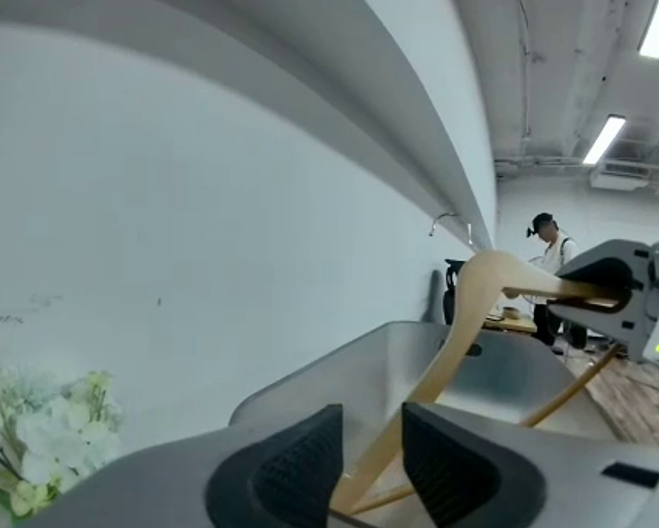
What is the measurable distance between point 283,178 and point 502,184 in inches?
204.88

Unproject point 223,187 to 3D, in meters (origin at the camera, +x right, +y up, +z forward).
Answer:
(-0.144, 0.103, 0.305)

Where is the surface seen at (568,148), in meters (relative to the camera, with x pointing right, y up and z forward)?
(3.767, 2.056, 2.419)

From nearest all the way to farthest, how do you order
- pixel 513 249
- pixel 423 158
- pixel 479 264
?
pixel 479 264, pixel 423 158, pixel 513 249

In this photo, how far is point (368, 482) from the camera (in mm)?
126

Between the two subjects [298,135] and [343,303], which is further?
[343,303]

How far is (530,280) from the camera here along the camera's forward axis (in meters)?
0.174

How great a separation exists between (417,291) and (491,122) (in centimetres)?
318.2

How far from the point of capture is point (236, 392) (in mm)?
307

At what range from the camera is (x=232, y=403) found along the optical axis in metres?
0.300

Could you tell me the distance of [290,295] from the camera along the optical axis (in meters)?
0.395

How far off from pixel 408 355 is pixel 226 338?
1.008ft

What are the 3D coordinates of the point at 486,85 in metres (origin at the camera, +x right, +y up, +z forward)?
(1.631, 2.064, 1.900)

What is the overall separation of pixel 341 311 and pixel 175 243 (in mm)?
346

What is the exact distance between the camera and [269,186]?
0.361 metres

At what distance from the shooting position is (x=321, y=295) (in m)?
0.456

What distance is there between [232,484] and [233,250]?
302 mm

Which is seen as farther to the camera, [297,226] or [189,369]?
[297,226]

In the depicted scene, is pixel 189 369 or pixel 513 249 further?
pixel 513 249

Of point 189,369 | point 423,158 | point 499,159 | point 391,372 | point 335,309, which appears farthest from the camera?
point 499,159

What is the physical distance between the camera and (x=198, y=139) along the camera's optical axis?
27.3cm

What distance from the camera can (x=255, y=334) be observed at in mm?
340

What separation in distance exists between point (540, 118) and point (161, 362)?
416.1 centimetres
